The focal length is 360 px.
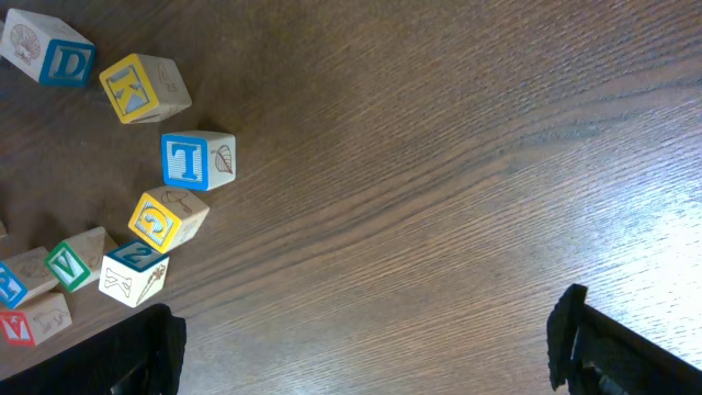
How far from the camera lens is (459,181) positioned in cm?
20.2

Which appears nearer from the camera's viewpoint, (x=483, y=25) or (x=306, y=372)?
(x=483, y=25)

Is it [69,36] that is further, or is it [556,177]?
[69,36]

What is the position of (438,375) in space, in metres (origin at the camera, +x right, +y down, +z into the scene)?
(0.060, 0.120, 0.237)

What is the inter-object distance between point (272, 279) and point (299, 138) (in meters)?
0.100

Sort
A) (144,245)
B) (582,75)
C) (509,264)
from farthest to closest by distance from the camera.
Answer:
(144,245) → (509,264) → (582,75)

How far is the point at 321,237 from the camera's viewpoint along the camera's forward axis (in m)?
0.231

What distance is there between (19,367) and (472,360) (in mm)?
414

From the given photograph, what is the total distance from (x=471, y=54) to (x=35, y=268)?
0.347 meters

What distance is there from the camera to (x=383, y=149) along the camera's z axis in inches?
8.17

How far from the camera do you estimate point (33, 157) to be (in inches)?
10.68

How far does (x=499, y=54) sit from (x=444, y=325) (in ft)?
0.533

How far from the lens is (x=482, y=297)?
0.216 meters

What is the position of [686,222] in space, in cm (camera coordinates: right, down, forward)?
(17.4, 1.3, 18.2)

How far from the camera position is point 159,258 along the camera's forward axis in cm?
25.5

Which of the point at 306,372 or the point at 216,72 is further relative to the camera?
the point at 306,372

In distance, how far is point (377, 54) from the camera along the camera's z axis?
19.6cm

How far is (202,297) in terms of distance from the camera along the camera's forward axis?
26.6 cm

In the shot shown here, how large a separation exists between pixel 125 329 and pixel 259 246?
0.170 meters

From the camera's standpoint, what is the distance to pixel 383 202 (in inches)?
8.47

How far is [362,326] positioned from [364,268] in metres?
0.043

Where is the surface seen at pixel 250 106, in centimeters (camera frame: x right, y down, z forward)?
(-6.0, -5.5, 21.9)

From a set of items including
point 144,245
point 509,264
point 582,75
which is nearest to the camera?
point 582,75
